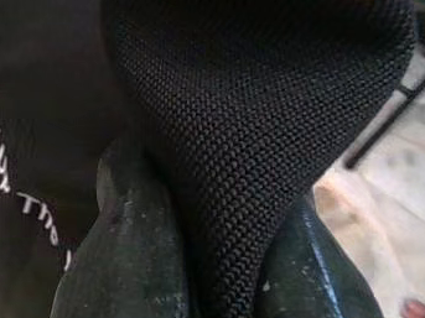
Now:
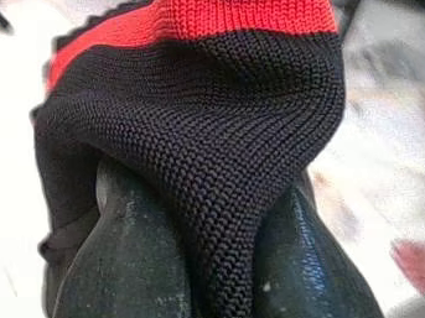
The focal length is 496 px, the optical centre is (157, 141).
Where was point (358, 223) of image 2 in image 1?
[378, 270]
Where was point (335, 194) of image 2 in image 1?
[362, 235]
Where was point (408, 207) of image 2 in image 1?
out of view
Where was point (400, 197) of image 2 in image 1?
out of view
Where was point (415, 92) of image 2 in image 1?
out of view
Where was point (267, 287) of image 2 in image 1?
on the gripper
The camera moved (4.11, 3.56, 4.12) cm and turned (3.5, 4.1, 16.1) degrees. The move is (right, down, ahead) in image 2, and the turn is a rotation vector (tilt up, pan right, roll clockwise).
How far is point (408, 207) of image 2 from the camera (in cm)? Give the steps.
Same point in image 1: out of view, so can't triangulate
Depth ~ 92.4 cm
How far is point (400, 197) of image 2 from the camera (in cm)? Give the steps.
Same point in image 1: out of view, so can't triangulate
Depth ~ 93.3 cm
